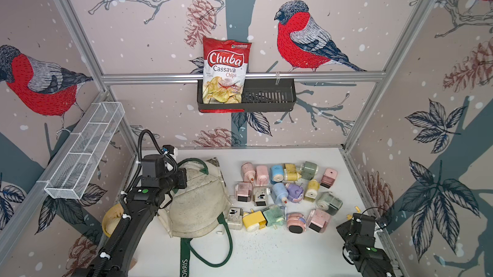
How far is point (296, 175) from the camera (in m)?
1.06
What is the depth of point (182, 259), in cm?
84.9
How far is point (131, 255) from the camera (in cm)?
47.0
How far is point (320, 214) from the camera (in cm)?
91.6
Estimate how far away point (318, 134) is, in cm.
122.1
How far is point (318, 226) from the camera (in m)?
0.89
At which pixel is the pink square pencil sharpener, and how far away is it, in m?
(328, 177), 1.031 m
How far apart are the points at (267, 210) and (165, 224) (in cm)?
41.9
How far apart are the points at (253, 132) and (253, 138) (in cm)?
4.2
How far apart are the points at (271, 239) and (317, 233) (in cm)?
19.5
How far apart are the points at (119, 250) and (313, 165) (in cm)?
87.9
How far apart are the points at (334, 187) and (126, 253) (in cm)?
92.3
